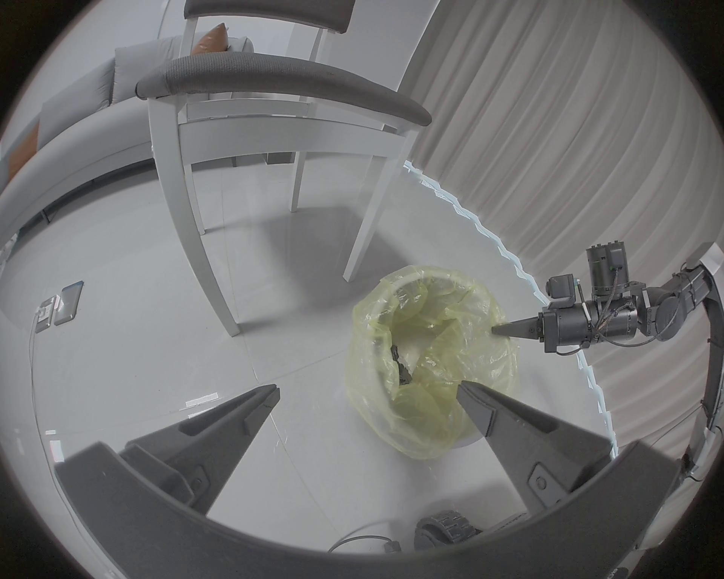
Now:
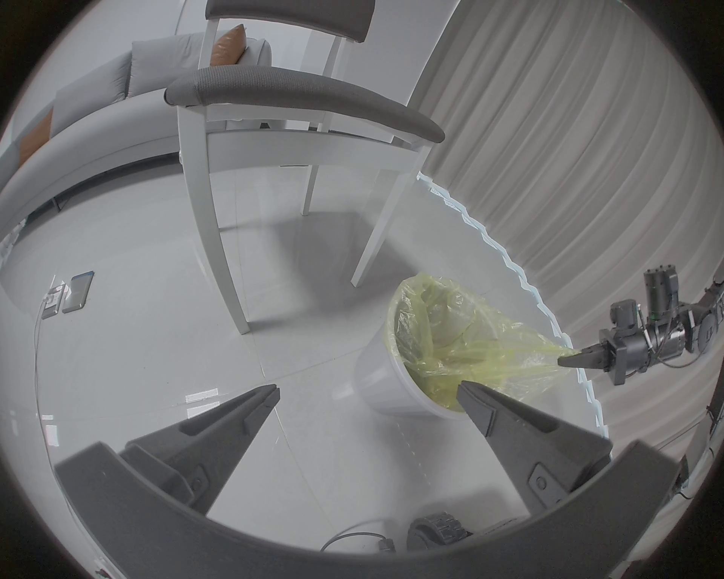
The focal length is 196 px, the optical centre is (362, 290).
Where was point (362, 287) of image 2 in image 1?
[354, 282]
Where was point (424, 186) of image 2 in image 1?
[414, 178]
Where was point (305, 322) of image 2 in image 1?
[297, 321]
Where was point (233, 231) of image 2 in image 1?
[220, 232]
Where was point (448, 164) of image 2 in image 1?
[438, 155]
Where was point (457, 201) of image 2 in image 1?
[448, 192]
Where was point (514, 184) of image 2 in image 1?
[505, 173]
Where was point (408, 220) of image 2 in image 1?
[400, 213]
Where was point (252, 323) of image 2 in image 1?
[242, 325]
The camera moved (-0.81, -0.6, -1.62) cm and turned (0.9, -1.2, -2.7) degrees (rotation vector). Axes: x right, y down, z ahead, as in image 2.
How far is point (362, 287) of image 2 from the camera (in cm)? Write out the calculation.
Match in image 1: (354, 282)
Lens distortion: small
With the camera's turn undone = (354, 282) rotated by (-0.9, 1.2, 2.7) degrees = (358, 285)
Parallax in x = 358 - 362 = -4 px, too small to triangulate
Depth ≈ 59.0 cm
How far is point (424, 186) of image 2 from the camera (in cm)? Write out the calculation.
Match in image 1: (414, 178)
Lens distortion: too large to triangulate
Depth ≈ 145.2 cm
